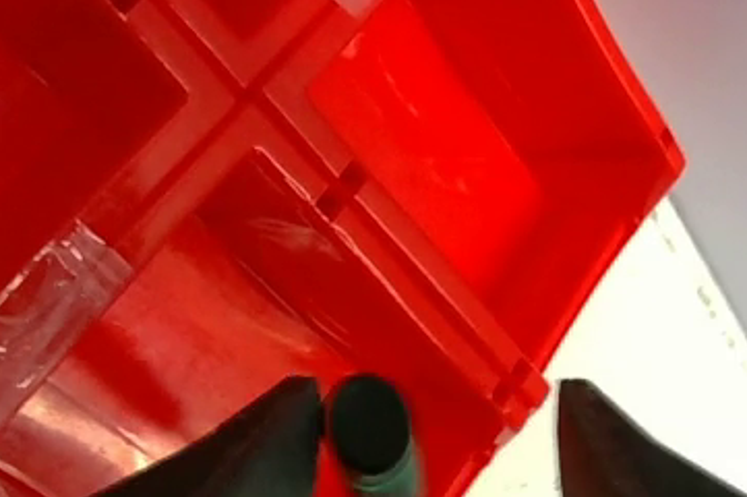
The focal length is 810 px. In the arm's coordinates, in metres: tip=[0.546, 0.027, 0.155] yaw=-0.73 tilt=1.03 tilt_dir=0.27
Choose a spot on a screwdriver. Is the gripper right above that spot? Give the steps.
Screwdriver: at (375, 464)
Spot straight below the gripper: (143, 330)
Offset right in the image: about -0.024 m, ignoring height (the point only appears right of the landing spot because of the viewpoint)
Offset up in the image: about -0.006 m
Image right, in the arm's axes = (cos(yaw), sin(yaw)) = (cos(-0.73), sin(-0.73)) = (0.745, -0.667)
Image up, in the arm's axes = (-sin(yaw), cos(yaw)) = (0.667, 0.745)
Move = offset right * image right + offset up * image up = -0.024 * (0.745, -0.667) + (-0.006) * (0.667, 0.745) = (-0.022, 0.012) m
New position = tip + move = (0.546, 0.027) + (-0.022, 0.012) = (0.524, 0.039) m
Distance to move = sqrt((-0.022)^2 + 0.012^2) = 0.025 m
Lined up (within 0.02 m)? 0.025 >= 0.02, so no
